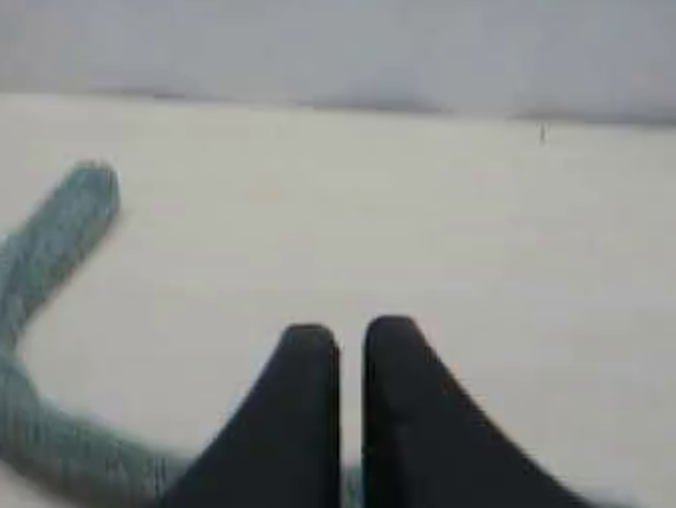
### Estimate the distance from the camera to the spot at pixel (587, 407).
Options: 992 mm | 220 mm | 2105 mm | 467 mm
467 mm

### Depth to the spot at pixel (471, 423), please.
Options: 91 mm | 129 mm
91 mm

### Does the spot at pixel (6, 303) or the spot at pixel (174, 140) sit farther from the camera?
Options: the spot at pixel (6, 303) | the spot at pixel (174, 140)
the spot at pixel (174, 140)

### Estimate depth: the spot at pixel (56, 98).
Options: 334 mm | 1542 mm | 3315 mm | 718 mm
718 mm

